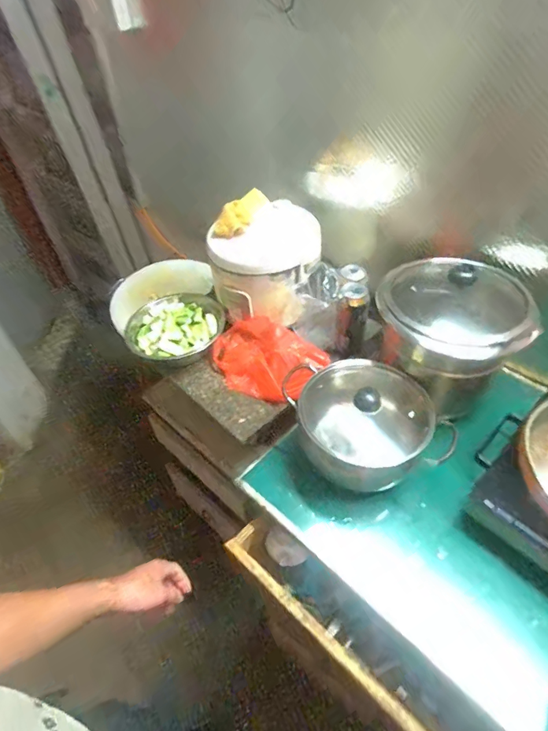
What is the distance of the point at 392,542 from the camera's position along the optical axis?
0.703 m

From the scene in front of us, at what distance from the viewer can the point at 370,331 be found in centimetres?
102.4

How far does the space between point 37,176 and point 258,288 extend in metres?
1.031

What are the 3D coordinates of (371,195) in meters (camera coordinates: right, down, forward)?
(0.246, -0.426, 1.063)

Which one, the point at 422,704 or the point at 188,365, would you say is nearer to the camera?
the point at 422,704

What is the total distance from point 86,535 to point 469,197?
1889 mm

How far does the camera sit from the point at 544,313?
96.6 centimetres

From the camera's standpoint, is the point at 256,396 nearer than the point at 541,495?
No

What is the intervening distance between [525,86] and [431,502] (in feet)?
2.936

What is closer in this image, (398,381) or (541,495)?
(541,495)

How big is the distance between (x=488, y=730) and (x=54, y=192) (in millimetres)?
1845

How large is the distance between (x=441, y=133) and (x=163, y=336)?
0.794m

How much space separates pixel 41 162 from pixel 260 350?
3.332 feet

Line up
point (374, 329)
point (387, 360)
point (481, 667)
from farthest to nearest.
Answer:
point (374, 329)
point (387, 360)
point (481, 667)

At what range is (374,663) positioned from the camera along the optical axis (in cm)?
68.8

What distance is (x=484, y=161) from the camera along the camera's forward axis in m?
1.015

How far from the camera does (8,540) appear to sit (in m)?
1.694

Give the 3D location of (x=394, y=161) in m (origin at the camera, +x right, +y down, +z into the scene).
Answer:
(0.286, -0.484, 1.007)

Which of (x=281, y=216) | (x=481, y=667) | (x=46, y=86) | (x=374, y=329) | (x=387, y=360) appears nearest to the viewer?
(x=481, y=667)

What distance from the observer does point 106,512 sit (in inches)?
74.28

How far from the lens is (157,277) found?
1357 millimetres

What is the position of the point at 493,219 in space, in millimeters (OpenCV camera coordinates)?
(565, -376, 1092)

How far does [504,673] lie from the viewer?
1.943 ft
